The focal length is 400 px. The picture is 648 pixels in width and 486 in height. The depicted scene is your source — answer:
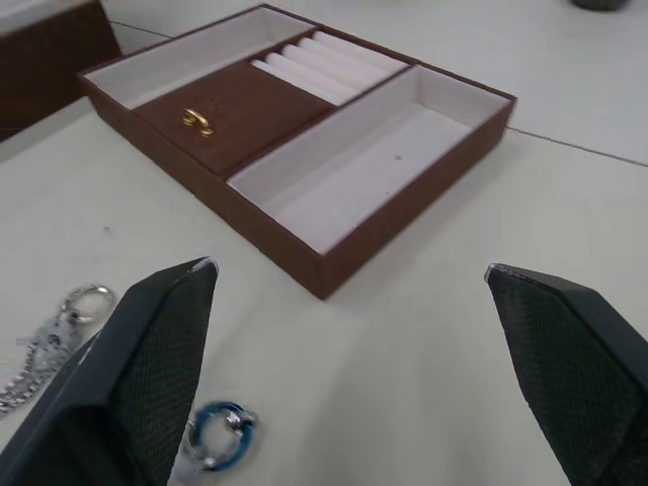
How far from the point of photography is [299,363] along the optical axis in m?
0.148

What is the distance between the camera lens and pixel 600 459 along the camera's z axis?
2.52 inches

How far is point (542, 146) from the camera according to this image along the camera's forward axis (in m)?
0.231

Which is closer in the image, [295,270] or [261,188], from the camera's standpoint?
[295,270]

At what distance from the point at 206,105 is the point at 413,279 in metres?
0.143

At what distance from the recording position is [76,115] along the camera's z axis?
0.863 feet

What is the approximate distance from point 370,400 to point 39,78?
27.9 centimetres

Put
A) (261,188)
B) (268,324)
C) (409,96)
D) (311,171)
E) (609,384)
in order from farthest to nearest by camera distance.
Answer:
(409,96), (311,171), (261,188), (268,324), (609,384)

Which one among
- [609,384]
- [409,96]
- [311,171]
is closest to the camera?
[609,384]

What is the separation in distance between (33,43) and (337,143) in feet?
0.655

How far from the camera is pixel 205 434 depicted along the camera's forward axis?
12.9cm

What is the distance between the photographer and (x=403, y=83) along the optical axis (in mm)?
234

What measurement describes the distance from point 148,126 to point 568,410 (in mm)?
212

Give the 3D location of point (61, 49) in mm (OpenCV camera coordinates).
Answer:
(-170, -128, 253)

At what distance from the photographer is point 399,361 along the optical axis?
14.7 centimetres

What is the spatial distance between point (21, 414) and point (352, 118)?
7.67 inches

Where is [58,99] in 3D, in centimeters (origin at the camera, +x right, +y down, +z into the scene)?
(-17.9, -9.9, 26.4)

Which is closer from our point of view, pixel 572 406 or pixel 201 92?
pixel 572 406

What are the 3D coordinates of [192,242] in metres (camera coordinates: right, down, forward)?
(-0.062, -0.001, 0.189)

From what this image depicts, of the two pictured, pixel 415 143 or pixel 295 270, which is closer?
pixel 295 270

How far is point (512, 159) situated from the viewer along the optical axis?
224 millimetres

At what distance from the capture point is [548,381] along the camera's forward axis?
3.03 inches

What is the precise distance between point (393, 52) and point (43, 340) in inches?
9.62
